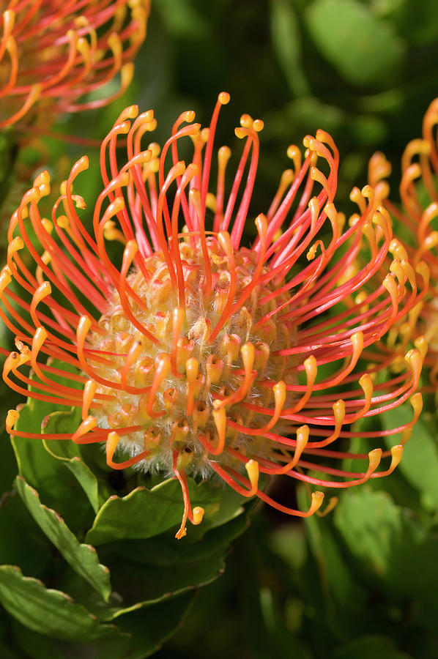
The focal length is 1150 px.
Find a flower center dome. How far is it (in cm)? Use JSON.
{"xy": [195, 359], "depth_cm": 23.7}
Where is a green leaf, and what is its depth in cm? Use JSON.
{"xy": [155, 511], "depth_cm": 24.2}
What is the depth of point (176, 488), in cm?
24.1
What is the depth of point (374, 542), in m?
0.288
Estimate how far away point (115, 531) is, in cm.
24.3
